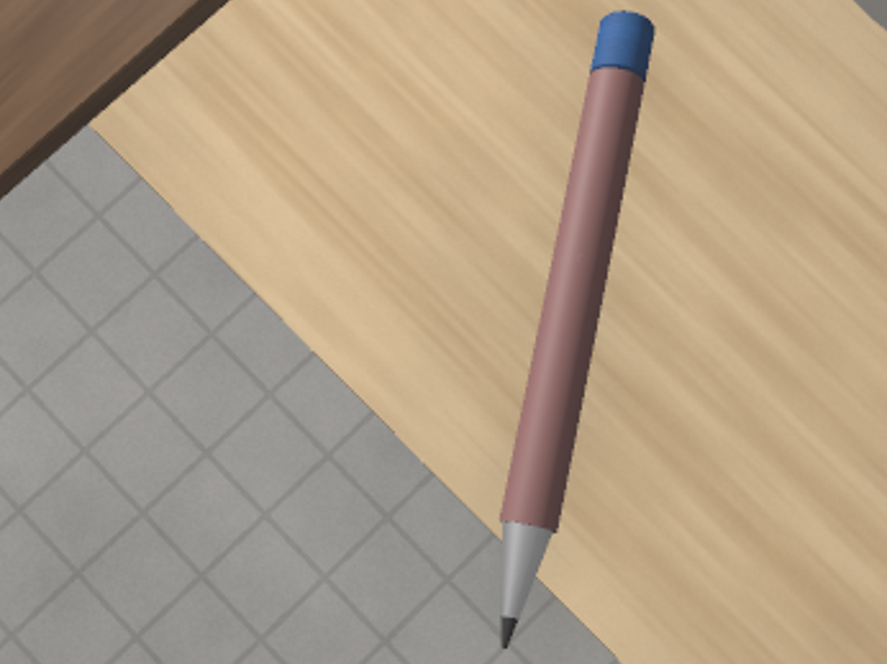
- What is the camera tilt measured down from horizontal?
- around 78 degrees
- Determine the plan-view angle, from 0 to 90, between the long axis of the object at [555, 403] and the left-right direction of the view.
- around 78 degrees
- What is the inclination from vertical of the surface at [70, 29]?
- around 61 degrees
